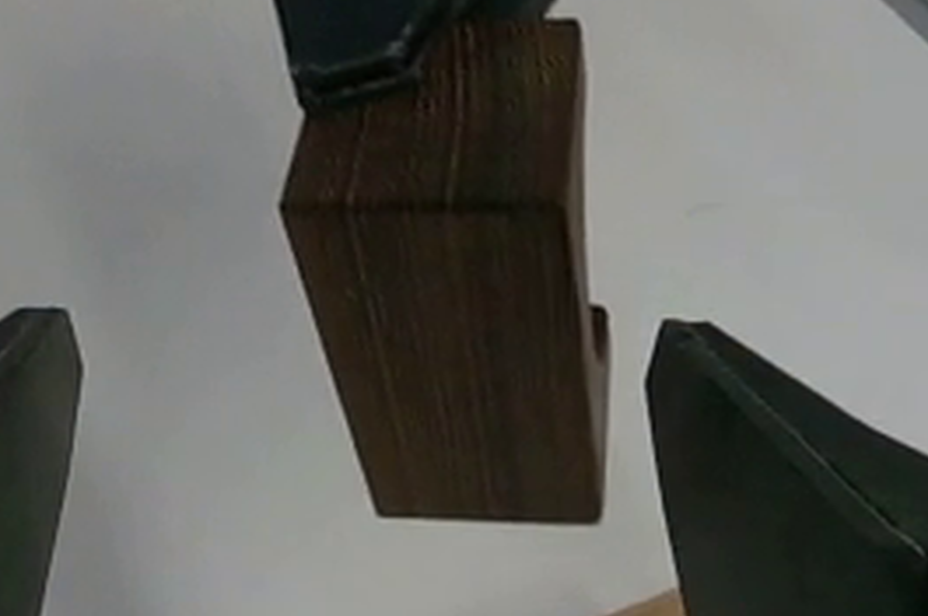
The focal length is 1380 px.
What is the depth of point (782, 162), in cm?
59.9
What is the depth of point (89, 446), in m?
0.453
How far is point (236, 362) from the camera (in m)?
0.485
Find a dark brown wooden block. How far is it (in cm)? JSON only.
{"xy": [435, 225], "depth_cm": 14.0}
